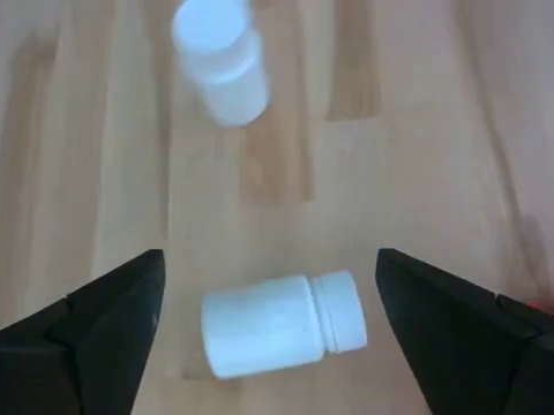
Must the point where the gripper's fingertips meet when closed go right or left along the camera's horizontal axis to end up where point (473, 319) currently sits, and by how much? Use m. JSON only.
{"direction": "right", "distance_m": 0.036}

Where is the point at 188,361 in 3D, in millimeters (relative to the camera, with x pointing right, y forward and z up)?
(-47, 197, -82)

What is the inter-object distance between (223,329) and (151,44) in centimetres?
19.9

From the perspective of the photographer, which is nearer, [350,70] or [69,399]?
[69,399]

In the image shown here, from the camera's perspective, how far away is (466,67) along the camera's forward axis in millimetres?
227

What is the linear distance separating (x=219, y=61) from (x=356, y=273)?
4.99 inches

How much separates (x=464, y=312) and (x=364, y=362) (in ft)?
0.422

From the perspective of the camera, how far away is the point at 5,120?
0.811 ft

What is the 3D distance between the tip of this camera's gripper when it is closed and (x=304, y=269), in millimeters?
98

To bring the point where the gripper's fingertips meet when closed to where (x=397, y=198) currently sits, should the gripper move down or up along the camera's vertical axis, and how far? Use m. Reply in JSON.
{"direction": "up", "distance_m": 0.023}

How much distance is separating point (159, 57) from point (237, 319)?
7.28 inches

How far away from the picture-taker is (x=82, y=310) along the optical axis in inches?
2.57

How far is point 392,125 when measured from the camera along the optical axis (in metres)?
0.222

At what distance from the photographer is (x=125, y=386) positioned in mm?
76

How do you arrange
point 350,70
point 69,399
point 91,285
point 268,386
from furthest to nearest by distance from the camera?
point 350,70 > point 268,386 > point 91,285 > point 69,399

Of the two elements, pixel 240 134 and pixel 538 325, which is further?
pixel 240 134

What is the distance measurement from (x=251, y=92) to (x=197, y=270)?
0.103 m

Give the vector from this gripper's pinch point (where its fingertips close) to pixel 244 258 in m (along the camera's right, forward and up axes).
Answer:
(-0.020, 0.100, -0.011)

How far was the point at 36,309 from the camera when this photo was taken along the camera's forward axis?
211 millimetres

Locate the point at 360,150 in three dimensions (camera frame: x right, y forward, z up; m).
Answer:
(0.047, 0.220, 0.033)

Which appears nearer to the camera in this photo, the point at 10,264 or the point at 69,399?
the point at 69,399

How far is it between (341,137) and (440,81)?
67mm

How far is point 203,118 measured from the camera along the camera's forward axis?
234mm

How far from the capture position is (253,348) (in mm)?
161

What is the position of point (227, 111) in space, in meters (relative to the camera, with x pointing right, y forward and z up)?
(-0.028, 0.213, 0.055)

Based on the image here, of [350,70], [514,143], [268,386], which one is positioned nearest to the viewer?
[268,386]

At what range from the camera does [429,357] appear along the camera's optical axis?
8.7cm
